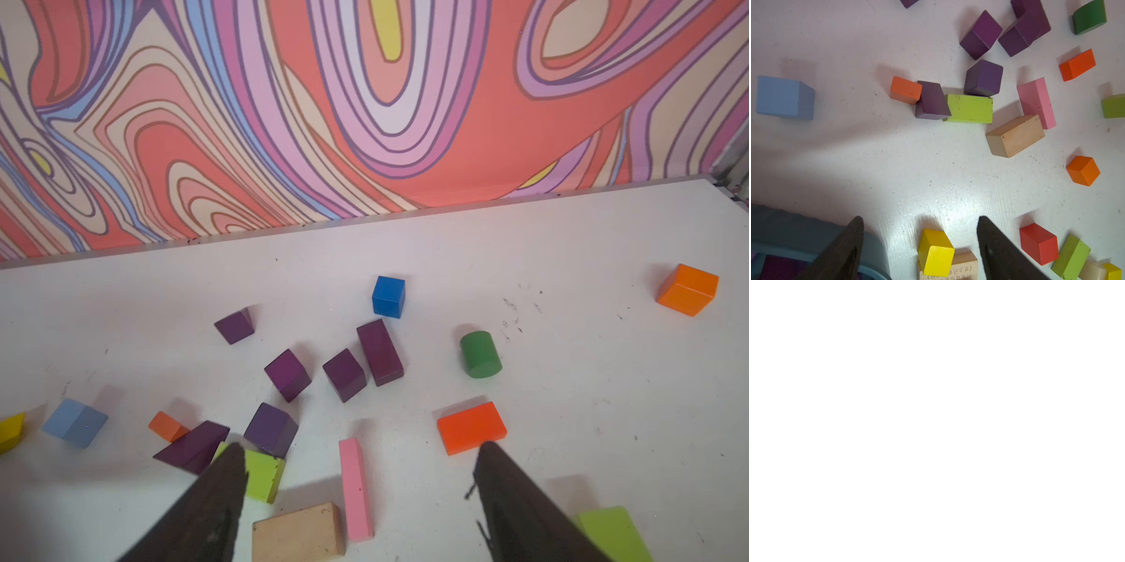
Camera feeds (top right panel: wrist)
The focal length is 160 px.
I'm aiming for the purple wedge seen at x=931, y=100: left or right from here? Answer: right
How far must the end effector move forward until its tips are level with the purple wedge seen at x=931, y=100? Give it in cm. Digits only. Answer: 9.7
